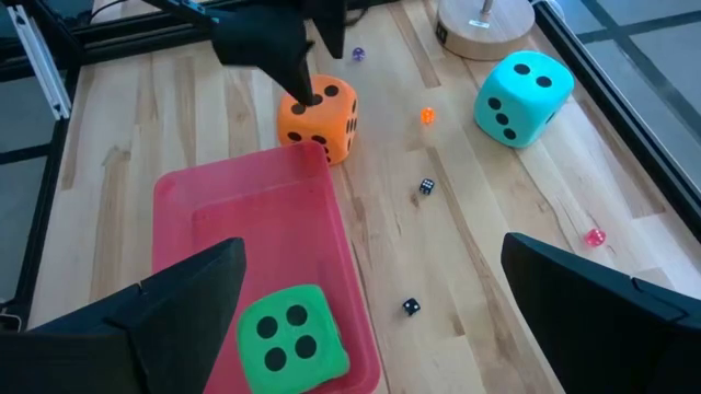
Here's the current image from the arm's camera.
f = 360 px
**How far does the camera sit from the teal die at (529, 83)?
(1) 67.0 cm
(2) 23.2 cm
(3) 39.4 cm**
(3) 39.4 cm

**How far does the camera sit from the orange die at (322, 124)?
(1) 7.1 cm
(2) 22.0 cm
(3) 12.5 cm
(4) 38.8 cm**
(4) 38.8 cm

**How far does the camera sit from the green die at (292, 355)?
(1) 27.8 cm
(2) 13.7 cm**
(1) 27.8 cm

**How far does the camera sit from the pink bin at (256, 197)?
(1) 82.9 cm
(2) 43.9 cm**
(2) 43.9 cm

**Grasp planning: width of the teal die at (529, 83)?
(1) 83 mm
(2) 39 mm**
(1) 83 mm

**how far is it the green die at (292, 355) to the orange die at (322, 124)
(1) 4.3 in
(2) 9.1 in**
(2) 9.1 in

